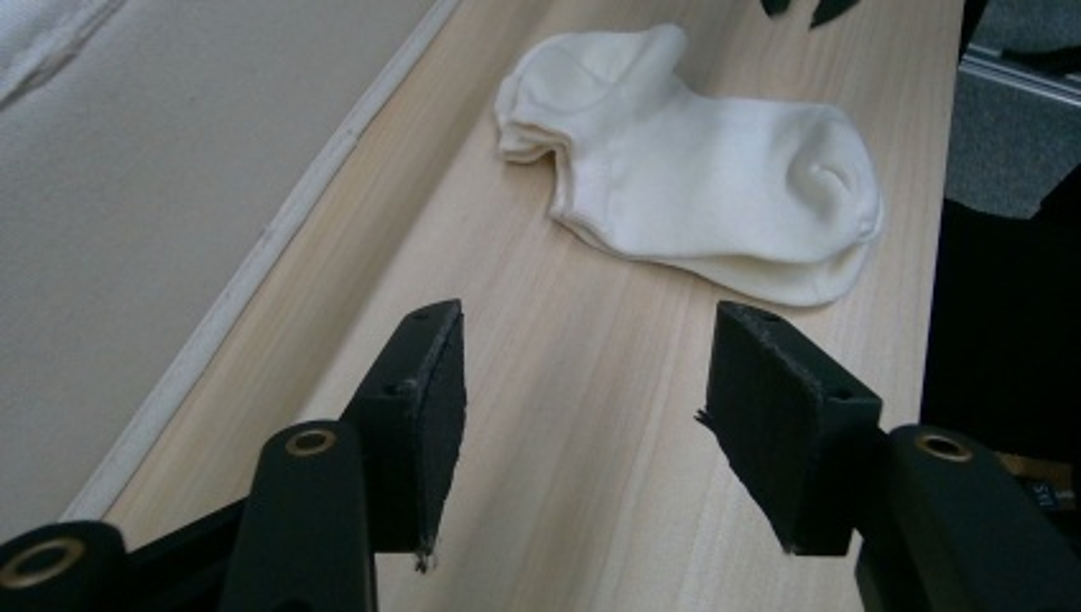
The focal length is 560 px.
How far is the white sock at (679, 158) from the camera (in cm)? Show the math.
Physical size ≈ 15.6 cm
Opposite edges: (513, 74), (865, 253)
Apparent size = √((865 - 513)² + (253 - 74)²) = 395 px
Distance = focal length · physical size / apparent size = 560 · 15.6 / 395 = 22.1 cm
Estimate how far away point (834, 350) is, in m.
0.19
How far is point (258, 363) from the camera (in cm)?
18.1
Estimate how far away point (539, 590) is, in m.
0.16
